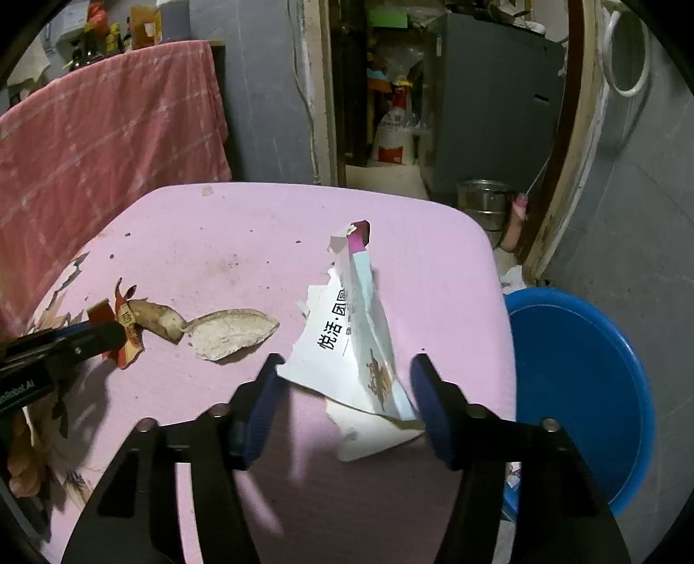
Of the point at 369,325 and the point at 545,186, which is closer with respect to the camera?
the point at 369,325

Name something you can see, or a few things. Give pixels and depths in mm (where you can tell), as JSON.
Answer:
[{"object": "metal pot", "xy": [484, 204], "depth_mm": 787}, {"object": "blue plastic basin", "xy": [577, 391]}]

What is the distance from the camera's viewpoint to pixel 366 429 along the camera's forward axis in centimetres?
10.4

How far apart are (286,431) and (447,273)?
0.14 meters

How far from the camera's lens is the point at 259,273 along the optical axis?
175 mm

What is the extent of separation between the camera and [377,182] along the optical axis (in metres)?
1.28

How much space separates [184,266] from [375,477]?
194mm

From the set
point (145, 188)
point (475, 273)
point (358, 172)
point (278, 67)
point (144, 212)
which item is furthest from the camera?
point (358, 172)

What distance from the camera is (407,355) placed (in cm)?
12.9

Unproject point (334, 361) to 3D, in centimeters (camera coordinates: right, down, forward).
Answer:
(-0.5, 3.4, 12.4)

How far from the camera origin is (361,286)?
121 mm

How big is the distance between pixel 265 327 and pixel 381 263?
8.5 cm

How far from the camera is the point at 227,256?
19.0cm

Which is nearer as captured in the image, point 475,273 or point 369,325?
point 369,325

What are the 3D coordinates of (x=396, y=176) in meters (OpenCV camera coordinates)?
(0.279, -0.601, 1.322)

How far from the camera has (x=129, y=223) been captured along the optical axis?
24.7cm

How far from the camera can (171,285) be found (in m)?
0.17

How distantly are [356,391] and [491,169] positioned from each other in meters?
1.09
